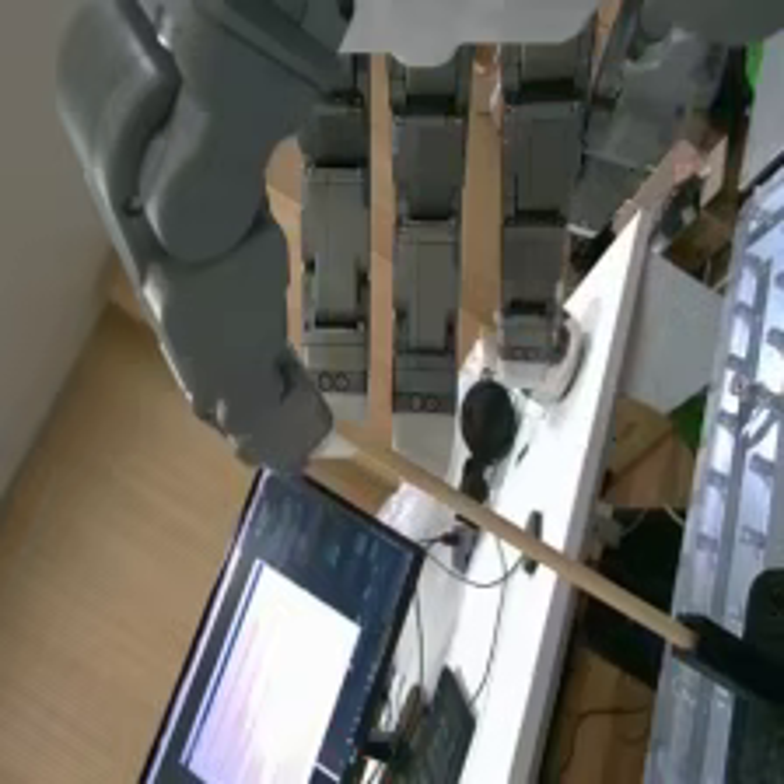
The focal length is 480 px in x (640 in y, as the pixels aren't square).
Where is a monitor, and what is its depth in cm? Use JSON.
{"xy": [281, 680], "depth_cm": 80.7}
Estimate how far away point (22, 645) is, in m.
2.200
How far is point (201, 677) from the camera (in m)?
0.818
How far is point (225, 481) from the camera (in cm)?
245.3
